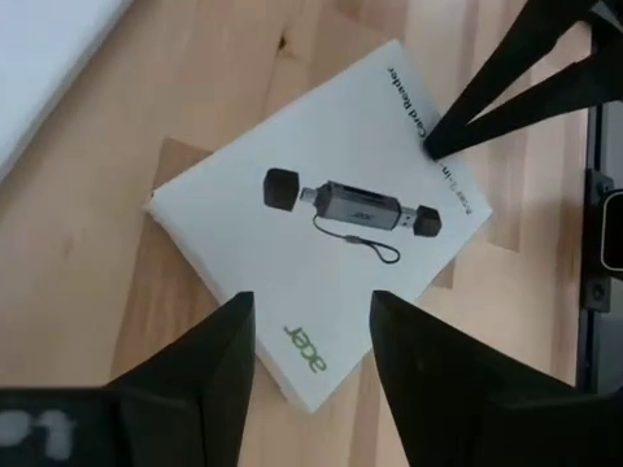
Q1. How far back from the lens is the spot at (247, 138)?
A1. 13.9 cm

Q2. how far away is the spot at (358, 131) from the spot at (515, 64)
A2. 6.4 cm

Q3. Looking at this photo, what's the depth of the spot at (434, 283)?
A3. 18.6 cm

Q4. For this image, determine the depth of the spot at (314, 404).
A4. 14.1 cm

